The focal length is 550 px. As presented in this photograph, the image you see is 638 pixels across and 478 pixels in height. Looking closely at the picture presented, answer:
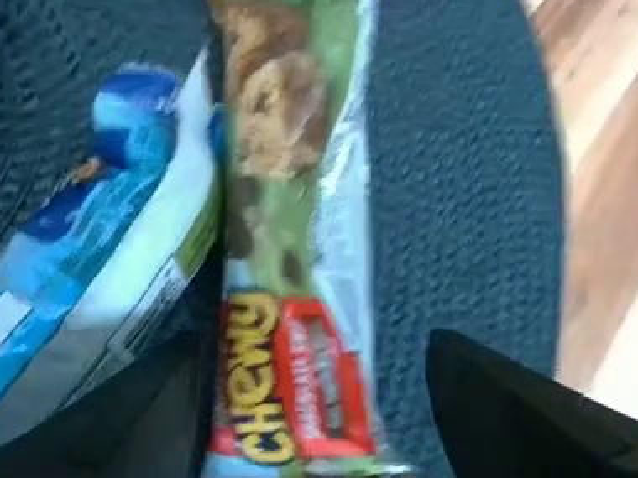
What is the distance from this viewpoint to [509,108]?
179mm

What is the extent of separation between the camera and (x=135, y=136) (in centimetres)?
9.3

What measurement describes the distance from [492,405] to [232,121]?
67 mm

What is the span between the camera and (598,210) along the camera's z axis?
0.194 metres

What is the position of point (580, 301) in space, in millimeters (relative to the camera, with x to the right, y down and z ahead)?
(81, 20, 180)

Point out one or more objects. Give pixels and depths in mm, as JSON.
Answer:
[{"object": "blue bar", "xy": [54, 290], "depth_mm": 84}]

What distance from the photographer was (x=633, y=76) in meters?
0.220

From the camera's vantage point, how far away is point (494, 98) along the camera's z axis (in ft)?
0.578

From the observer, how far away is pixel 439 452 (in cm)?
13.9

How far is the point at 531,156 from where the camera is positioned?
0.179 metres

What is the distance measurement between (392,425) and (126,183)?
8.7cm

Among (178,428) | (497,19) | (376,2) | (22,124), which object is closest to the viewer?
(178,428)

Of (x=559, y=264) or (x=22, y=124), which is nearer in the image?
(x=22, y=124)

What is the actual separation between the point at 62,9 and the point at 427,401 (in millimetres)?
125

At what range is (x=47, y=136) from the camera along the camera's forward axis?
106mm

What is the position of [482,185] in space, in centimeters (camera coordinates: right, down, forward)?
(4.7, -1.6, 16.6)

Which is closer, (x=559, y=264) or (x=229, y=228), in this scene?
(x=229, y=228)

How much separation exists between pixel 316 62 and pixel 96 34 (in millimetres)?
49
